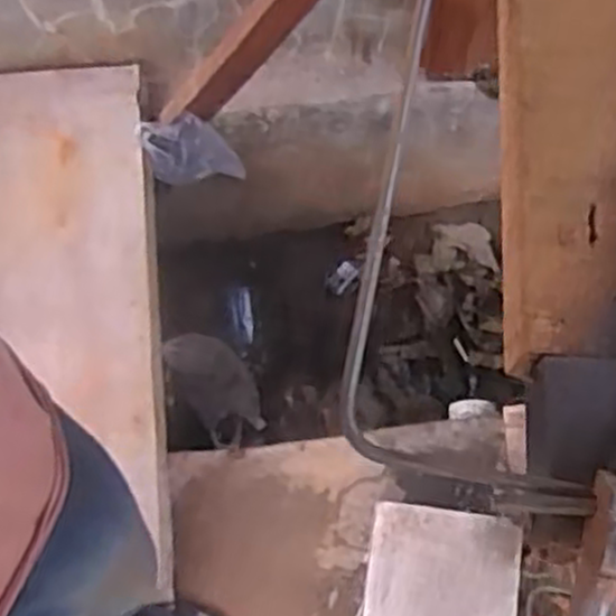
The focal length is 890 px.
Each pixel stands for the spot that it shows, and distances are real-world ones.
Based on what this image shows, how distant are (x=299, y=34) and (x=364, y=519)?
0.77 meters

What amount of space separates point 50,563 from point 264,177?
1176 mm

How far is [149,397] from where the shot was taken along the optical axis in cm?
125.2

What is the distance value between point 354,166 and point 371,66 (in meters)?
0.25

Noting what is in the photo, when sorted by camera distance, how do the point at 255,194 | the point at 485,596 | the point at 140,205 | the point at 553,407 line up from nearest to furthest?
the point at 553,407, the point at 485,596, the point at 140,205, the point at 255,194

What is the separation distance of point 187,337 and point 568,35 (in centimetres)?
148.1

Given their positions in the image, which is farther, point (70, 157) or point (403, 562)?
point (70, 157)

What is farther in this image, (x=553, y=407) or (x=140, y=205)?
(x=140, y=205)

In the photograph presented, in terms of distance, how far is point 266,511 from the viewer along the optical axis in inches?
50.47

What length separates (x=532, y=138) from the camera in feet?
1.56

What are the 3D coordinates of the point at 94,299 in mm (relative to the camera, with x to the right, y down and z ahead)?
(-318, -13, 1333)

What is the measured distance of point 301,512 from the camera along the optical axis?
128.3 centimetres

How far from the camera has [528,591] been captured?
122.0 centimetres

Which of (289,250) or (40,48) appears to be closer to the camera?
(40,48)

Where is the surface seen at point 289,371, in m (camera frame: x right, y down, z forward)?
(-0.038, 0.130, 1.849)

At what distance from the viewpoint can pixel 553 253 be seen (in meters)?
0.45

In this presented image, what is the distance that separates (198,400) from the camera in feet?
6.08

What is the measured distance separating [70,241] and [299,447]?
1.560 feet

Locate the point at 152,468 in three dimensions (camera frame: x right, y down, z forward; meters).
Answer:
(-0.215, 0.223, 1.249)

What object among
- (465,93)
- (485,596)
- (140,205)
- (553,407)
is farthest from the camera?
(465,93)

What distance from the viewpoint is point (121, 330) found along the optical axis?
1292 millimetres

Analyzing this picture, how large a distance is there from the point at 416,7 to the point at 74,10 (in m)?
0.52

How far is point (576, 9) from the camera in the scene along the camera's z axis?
19.53 inches
